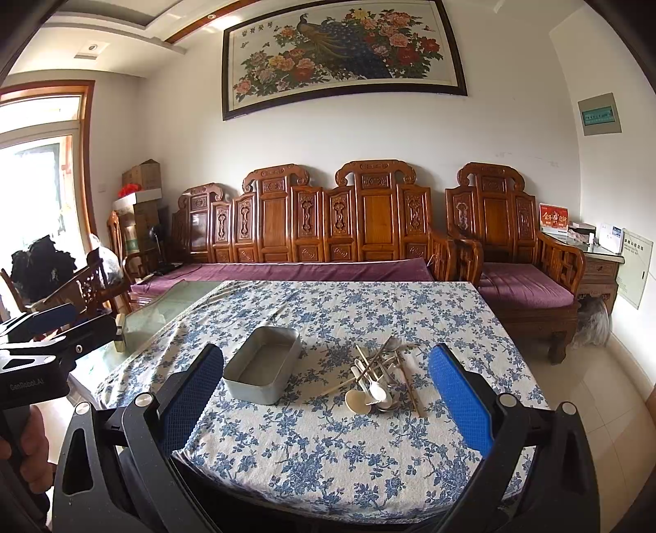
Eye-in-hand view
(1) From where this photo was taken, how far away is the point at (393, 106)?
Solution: 1353 millimeters
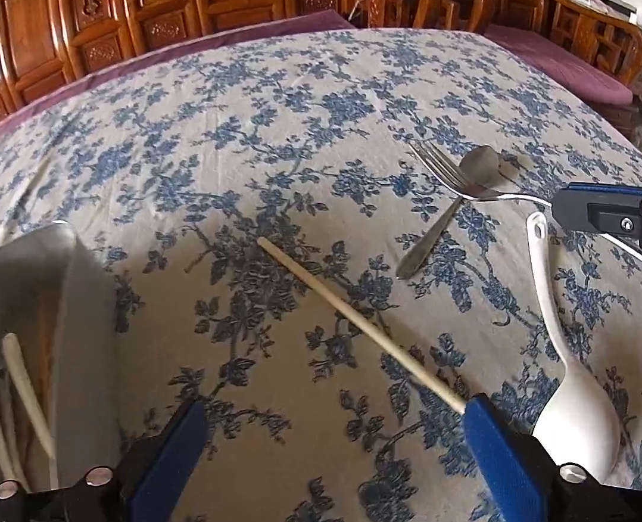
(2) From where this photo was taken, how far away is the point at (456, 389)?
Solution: 157 millimeters
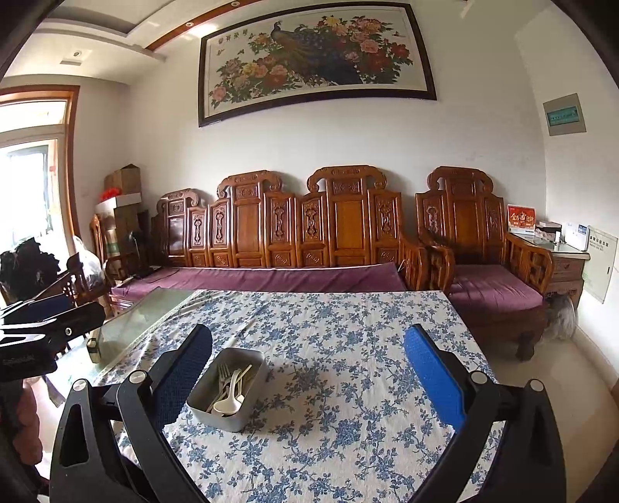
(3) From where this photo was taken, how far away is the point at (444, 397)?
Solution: 68 millimeters
